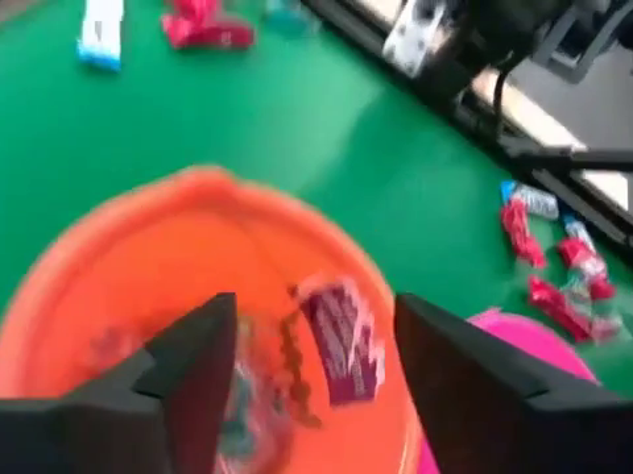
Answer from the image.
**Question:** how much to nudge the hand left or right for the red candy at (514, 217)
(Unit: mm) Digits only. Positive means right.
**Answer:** 249

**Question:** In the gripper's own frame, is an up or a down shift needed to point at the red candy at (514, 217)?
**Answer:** down

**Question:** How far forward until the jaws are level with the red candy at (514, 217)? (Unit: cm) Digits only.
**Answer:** 36.0

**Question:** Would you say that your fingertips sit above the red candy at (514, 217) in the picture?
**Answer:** No.

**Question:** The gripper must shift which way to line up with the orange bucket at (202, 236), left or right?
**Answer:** left

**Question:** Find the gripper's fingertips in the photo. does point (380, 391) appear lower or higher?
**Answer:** Lower.

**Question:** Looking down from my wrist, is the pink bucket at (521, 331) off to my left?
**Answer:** No.

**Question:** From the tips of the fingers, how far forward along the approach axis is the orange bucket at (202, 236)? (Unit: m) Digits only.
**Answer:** 0.099

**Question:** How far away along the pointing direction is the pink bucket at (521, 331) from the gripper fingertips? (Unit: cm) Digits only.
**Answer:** 13.4

